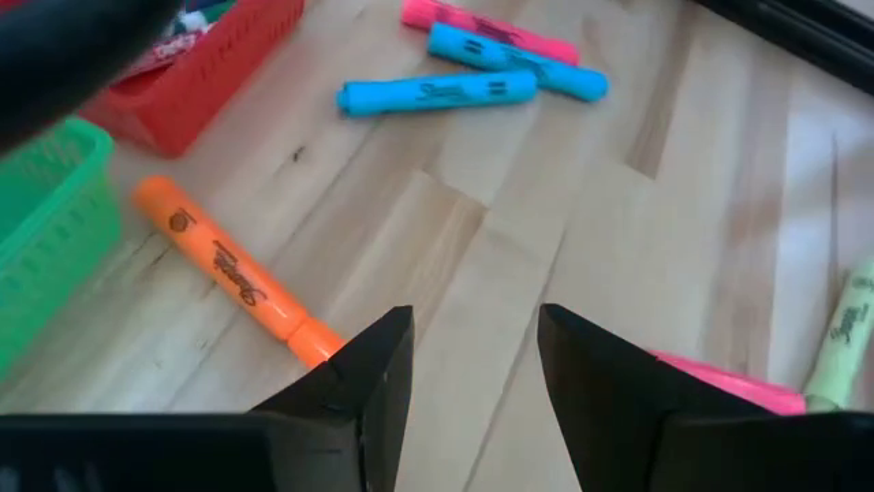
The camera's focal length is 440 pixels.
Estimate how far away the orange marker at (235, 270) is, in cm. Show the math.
Physical size ≈ 1.7 cm
Edge pixels: (221, 286), (249, 256)
Size in the image = √((249 − 221)² + (286 − 256)²) = 41 px
Depth = focal length × physical size / size in the image = 440 × 1.7 / 41 = 18.2 cm
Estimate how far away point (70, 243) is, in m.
0.16
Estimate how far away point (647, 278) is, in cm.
24.8
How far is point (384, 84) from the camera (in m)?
0.24
